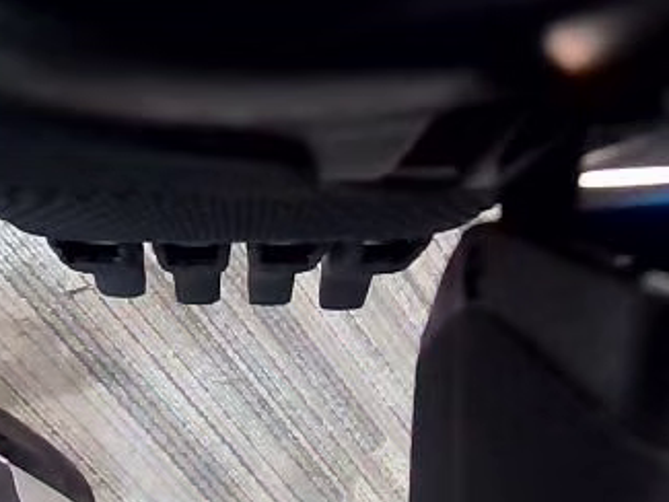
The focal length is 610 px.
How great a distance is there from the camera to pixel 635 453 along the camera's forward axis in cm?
4.4

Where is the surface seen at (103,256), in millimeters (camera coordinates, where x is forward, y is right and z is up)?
(120, -47, 0)

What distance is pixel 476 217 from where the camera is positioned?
6.6 cm

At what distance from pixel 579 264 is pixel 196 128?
0.031 metres

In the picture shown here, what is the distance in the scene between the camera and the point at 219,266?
146 millimetres

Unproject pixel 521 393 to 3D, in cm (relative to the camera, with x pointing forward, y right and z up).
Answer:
(5.2, 1.5, -1.2)

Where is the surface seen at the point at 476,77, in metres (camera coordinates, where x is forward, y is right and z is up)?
(0.050, 0.010, 0.012)

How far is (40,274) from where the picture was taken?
0.478 m

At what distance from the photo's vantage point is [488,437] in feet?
0.179

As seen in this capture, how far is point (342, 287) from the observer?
5.17 inches

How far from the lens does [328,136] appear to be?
0.171ft

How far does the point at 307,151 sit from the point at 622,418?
3.1 centimetres

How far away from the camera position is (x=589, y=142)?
0.178 ft

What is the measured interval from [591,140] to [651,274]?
0.013 meters

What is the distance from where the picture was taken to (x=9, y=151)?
0.052 metres

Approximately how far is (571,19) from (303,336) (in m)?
0.556
